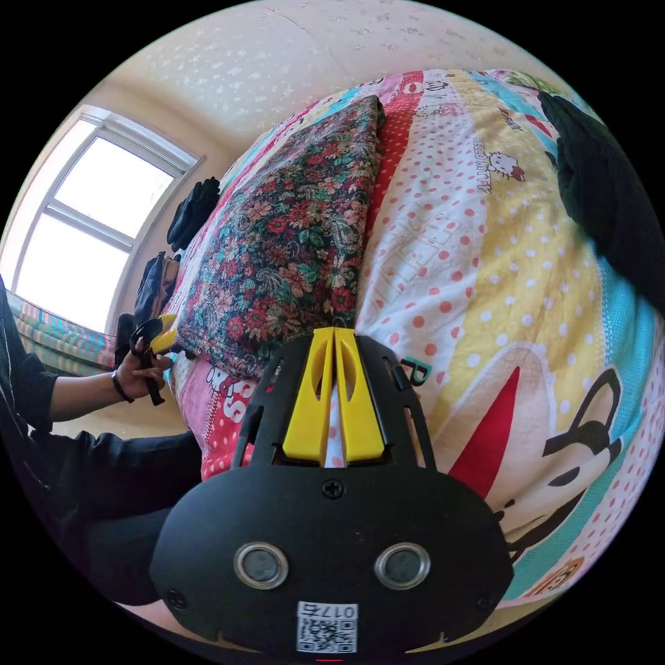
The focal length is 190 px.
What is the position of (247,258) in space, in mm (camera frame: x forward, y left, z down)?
(197, 99, -92)

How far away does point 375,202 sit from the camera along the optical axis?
17.8 centimetres

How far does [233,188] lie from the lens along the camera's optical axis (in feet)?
1.819

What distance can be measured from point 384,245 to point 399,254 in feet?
0.059

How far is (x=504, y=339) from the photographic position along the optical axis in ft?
0.296

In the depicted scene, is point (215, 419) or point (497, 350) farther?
point (215, 419)

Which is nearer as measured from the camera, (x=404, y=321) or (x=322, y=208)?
(x=404, y=321)

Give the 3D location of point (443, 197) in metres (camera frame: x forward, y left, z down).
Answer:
(0.137, -0.104, -0.135)

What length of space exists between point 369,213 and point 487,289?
14.0 centimetres

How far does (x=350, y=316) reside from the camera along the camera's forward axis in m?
0.155

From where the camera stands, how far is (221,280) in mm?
219

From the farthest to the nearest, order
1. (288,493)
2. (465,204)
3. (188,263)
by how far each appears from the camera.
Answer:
1. (188,263)
2. (465,204)
3. (288,493)

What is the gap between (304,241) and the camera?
18.4cm

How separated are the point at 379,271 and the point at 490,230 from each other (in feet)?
0.331

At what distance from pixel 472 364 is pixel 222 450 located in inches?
9.84

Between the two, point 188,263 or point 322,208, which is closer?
point 322,208

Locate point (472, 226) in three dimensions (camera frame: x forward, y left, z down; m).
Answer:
(0.115, -0.110, -0.089)

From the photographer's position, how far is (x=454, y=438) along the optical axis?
0.303 feet

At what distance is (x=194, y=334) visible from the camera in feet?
0.773

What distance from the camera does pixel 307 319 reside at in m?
0.172

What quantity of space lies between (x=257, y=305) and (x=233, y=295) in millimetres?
45

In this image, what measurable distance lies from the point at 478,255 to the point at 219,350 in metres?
0.270

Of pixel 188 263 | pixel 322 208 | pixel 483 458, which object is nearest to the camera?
pixel 483 458
